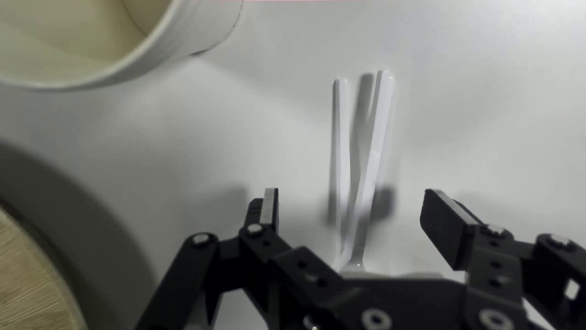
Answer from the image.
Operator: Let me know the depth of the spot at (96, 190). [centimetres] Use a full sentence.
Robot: In this image, the depth of the spot at (96, 190) is roughly 19.1 centimetres.
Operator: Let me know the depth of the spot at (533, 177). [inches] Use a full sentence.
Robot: In camera coordinates, the spot at (533, 177) has a depth of 6.8 inches.
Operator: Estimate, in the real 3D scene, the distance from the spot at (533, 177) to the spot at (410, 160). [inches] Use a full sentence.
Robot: In the real scene, the spot at (533, 177) and the spot at (410, 160) are separated by 2.7 inches, point to point.
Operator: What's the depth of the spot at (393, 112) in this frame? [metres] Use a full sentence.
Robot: The spot at (393, 112) has a depth from the camera of 0.167 metres.
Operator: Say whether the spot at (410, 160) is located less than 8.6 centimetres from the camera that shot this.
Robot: no
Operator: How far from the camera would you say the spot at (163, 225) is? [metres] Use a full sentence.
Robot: In camera coordinates, the spot at (163, 225) has a depth of 0.196 metres.
